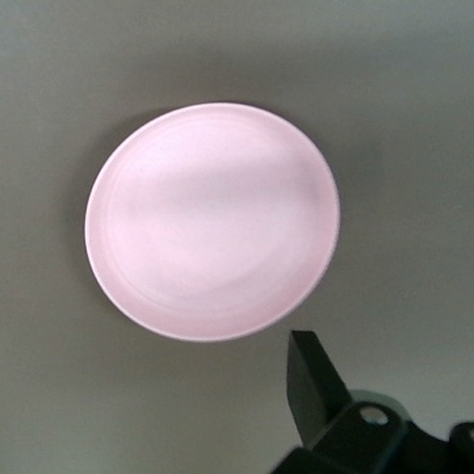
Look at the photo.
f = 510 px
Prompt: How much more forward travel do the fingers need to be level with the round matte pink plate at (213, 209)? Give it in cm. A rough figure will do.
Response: About 26 cm.

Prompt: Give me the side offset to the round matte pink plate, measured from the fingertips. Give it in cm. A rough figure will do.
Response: 5 cm right.

